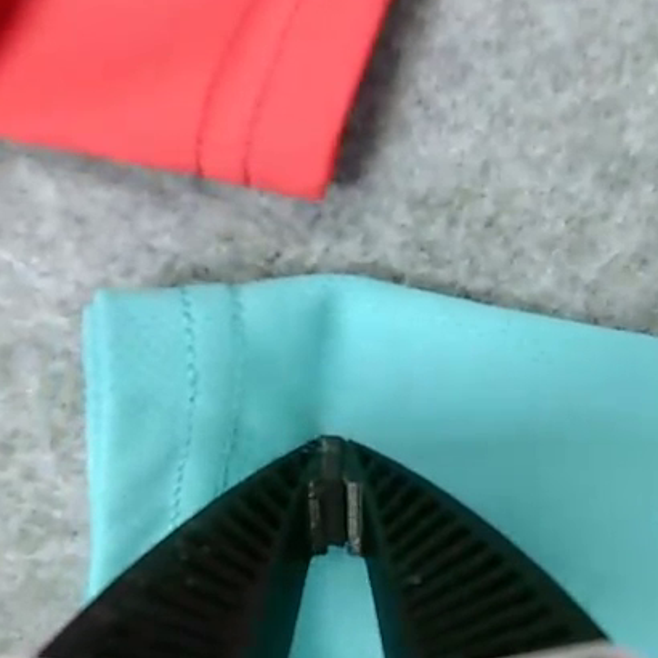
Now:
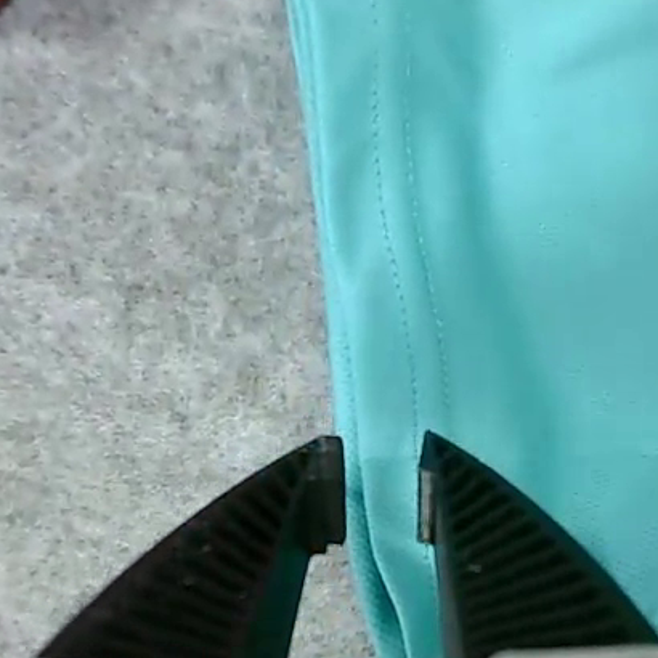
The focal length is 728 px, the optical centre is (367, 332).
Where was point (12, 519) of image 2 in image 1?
out of view
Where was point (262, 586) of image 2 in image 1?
on the gripper
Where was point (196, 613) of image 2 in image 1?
on the gripper
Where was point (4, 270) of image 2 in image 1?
out of view
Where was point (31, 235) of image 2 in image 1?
out of view
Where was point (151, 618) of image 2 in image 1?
on the gripper
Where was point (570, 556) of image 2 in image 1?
on the gripper
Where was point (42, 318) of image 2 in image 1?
out of view
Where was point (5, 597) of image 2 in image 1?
out of view
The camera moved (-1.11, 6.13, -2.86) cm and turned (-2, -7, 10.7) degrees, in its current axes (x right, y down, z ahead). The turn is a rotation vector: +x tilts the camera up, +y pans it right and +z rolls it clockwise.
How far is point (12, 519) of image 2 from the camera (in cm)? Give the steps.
In image 1: out of view, so can't triangulate
Estimated depth ~ 17.7 cm
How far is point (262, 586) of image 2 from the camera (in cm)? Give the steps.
In image 1: it moves with the camera, so can't triangulate
Estimated depth ~ 9.3 cm
